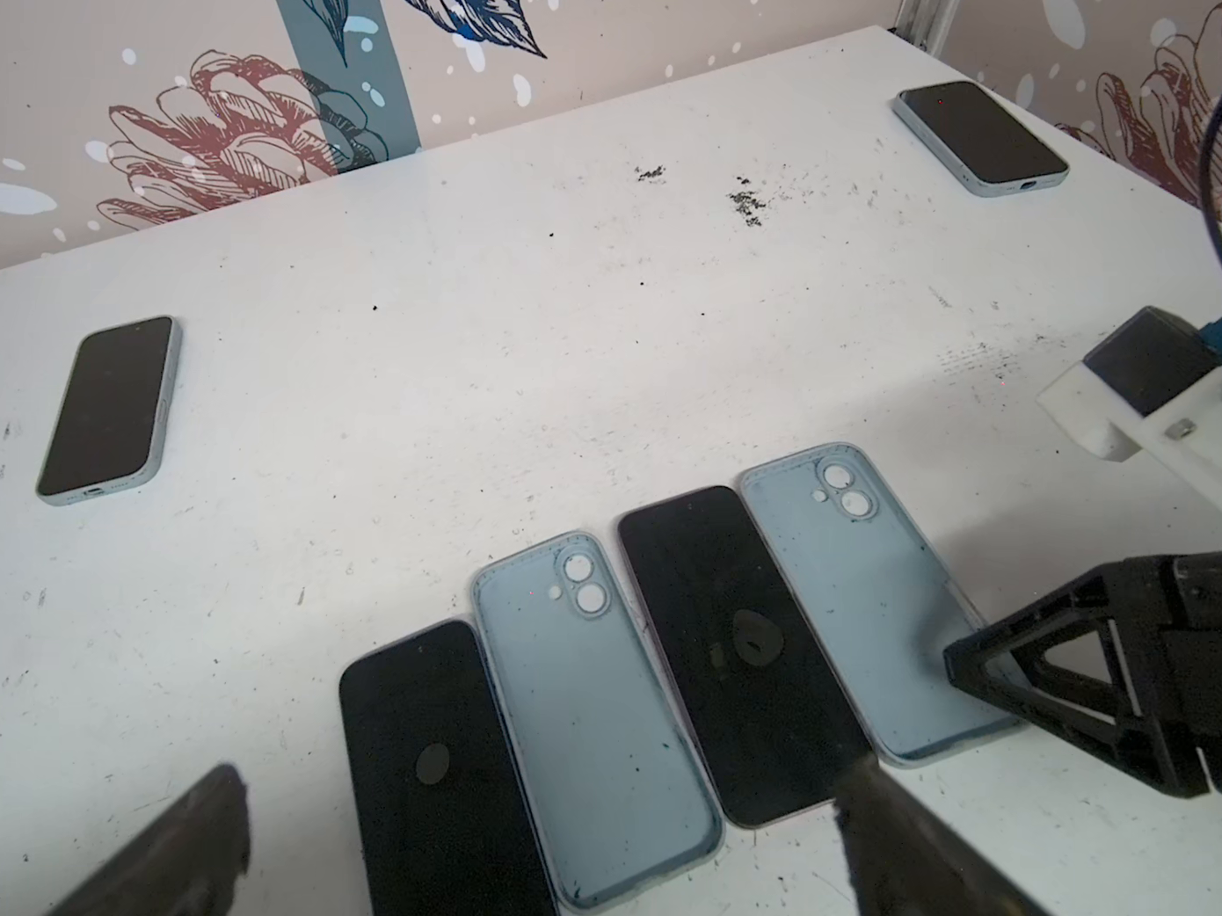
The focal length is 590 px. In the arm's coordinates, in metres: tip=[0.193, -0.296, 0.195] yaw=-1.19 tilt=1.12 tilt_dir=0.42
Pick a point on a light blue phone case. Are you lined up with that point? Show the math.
Light blue phone case: at (620, 797)
Spot straight below the gripper: (566, 882)
Error right in the picture ≈ 0.024 m
Error up in the picture ≈ 0.028 m
Picture right, in the arm's axes = (cos(yaw), sin(yaw)) = (cos(-1.19), sin(-1.19)) = (0.372, -0.928)
Picture up, in the arm's axes = (-sin(yaw), cos(yaw)) = (0.928, 0.372)
Move = error right × picture right + error up × picture up = 0.024 × (0.372, -0.928) + 0.028 × (0.928, 0.372) = (0.035, -0.012) m
New position = tip + move = (0.193, -0.296) + (0.035, -0.012) = (0.228, -0.308) m
Distance to move = √(0.035² + (-0.012)²) = 0.037 m
Lined up (within 0.02 m)? 0.037 ≥ 0.02, so no
